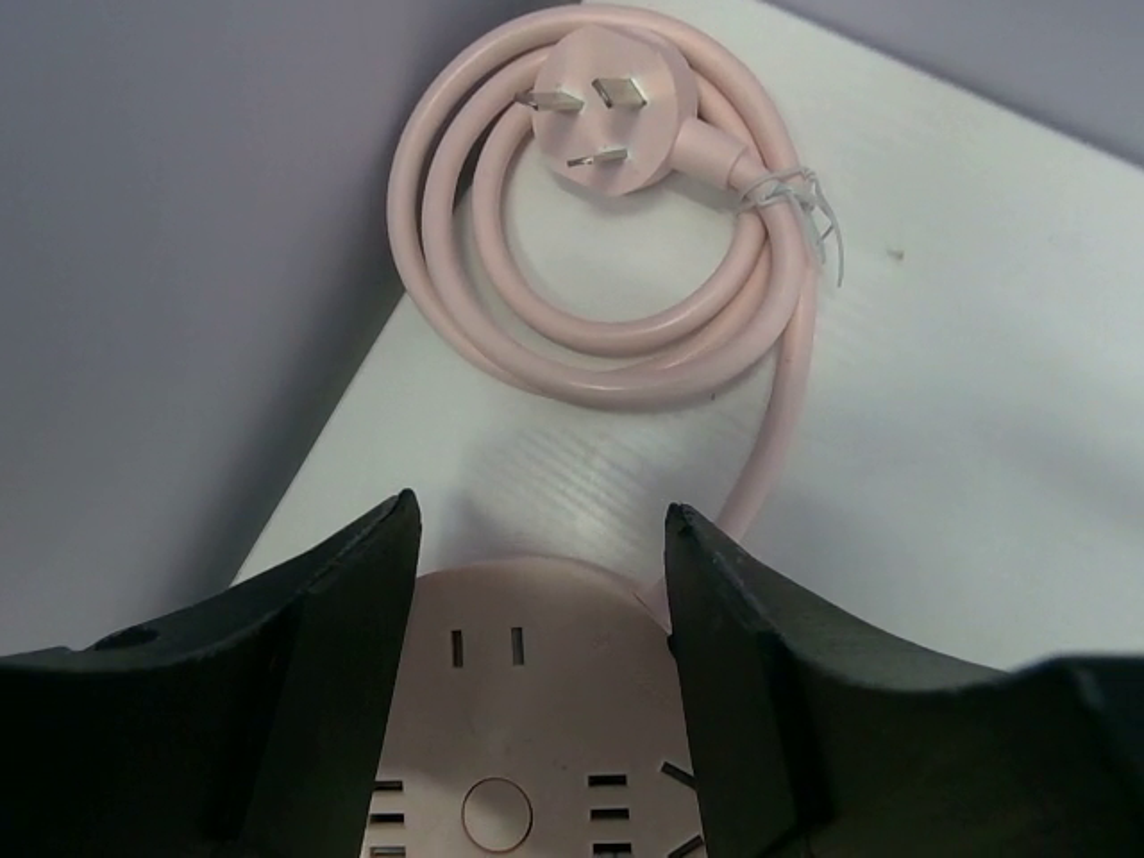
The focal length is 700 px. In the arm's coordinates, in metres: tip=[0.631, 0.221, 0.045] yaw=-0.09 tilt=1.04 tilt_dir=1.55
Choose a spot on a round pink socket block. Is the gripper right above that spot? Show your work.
Round pink socket block: at (519, 714)
Going straight down, the gripper lands at: (554, 519)
Error right in the picture: about -0.002 m
Error up in the picture: about -0.038 m
Picture right, in the arm's axes = (cos(yaw), sin(yaw)) = (cos(-0.09), sin(-0.09)) = (0.996, -0.090)
Picture up, in the arm's axes = (-sin(yaw), cos(yaw)) = (0.090, 0.996)
Move = error right * picture right + error up * picture up = -0.002 * (0.996, -0.090) + (-0.038) * (0.090, 0.996) = (-0.005, -0.038) m
New position = tip + move = (0.631, 0.221) + (-0.005, -0.038) = (0.626, 0.183) m
Length of the move = sqrt((-0.005)^2 + (-0.038)^2) = 0.038 m
Lined up (within 0.02 m)? 0.038 >= 0.02, so no
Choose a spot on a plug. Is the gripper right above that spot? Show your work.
Plug: at (599, 108)
Going straight down, the gripper lands at: (554, 519)
Error right in the picture: about 0.012 m
Error up in the picture: about 0.097 m
Picture right, in the arm's axes = (cos(yaw), sin(yaw)) = (cos(-0.09), sin(-0.09)) = (0.996, -0.090)
Picture up, in the arm's axes = (-sin(yaw), cos(yaw)) = (0.090, 0.996)
Move = error right * picture right + error up * picture up = 0.012 * (0.996, -0.090) + 0.097 * (0.090, 0.996) = (0.021, 0.096) m
New position = tip + move = (0.631, 0.221) + (0.021, 0.096) = (0.652, 0.317) m
Length of the move = sqrt(0.021^2 + 0.096^2) = 0.098 m
Lined up (within 0.02 m)? 0.098 >= 0.02, so no
